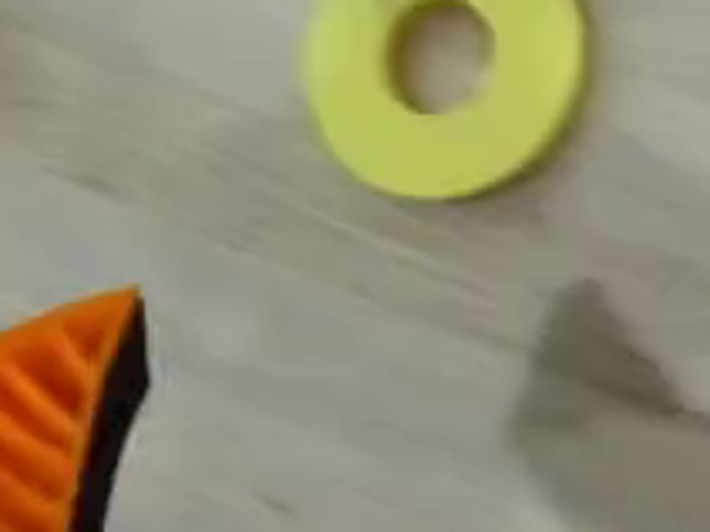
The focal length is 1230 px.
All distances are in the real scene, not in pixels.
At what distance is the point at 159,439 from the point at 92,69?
13.5 cm

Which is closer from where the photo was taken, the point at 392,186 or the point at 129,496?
the point at 392,186

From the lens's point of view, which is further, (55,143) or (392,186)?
(55,143)

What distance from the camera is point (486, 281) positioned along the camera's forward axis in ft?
1.27

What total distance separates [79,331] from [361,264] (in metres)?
0.22

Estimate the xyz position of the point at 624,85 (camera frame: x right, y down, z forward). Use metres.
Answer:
(0.082, -0.055, 0.371)

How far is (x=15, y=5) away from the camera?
0.46 metres

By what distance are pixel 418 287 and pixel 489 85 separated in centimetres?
6.9

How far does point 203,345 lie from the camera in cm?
42.5

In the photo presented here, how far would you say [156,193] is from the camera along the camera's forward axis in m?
0.43

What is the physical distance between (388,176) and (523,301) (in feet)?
0.19

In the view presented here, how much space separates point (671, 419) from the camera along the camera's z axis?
14.35 inches

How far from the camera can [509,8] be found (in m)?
0.37

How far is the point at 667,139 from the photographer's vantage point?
1.200 feet

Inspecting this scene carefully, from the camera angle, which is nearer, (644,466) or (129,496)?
(644,466)

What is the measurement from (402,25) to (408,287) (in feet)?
0.28

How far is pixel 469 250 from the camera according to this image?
0.39 m

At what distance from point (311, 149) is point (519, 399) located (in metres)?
0.11

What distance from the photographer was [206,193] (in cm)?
42.6

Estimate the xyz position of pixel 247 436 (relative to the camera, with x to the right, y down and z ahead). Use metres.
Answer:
(-0.036, 0.057, 0.418)

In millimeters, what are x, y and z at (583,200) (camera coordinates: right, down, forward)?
(70, -20, 376)
